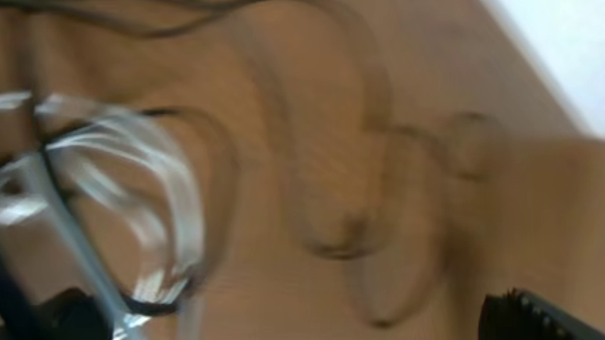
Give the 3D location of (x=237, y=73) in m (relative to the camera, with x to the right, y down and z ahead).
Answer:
(-0.051, -0.075, 0.348)

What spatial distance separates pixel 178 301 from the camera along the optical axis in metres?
0.328

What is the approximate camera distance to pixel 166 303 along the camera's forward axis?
0.322m

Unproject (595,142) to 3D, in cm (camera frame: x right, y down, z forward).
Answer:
(66.8, -6.2, 102.4)

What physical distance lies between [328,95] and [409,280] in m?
0.252

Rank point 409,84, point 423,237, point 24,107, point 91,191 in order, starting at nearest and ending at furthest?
point 24,107 < point 91,191 < point 409,84 < point 423,237

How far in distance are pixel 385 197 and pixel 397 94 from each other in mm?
113

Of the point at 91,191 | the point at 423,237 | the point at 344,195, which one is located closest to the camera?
the point at 91,191

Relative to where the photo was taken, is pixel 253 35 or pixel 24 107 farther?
pixel 253 35

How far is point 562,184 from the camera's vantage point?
90.0cm

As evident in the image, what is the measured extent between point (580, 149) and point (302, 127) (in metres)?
0.813

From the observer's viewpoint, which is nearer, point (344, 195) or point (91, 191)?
point (91, 191)

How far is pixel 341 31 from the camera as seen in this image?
0.425 meters

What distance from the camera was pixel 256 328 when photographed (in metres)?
0.380

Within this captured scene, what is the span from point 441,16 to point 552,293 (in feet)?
2.121

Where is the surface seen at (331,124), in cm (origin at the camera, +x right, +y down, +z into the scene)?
(2.7, -4.3, 42.4)

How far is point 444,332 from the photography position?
60.3 cm

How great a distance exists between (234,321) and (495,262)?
48.8 cm

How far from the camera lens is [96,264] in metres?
0.286

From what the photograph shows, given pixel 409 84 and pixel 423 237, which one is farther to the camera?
pixel 423 237

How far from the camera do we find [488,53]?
636 mm

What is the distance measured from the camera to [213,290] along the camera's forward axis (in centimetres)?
34.8

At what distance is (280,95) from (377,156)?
5.75 inches
